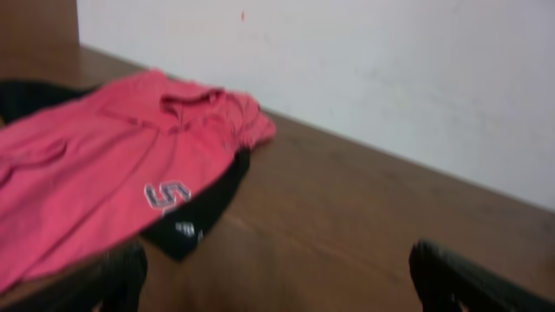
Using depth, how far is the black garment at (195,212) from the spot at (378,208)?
~27.8 centimetres

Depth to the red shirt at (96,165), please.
~29.4 centimetres

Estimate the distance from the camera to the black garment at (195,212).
~31.1 centimetres

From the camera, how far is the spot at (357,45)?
~54.2 centimetres

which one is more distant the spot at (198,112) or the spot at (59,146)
the spot at (198,112)

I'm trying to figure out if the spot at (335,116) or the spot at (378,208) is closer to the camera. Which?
the spot at (378,208)

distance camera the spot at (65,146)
~30.3 centimetres

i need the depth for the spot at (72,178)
~26.8 centimetres

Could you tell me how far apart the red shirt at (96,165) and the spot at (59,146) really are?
~4.9 centimetres

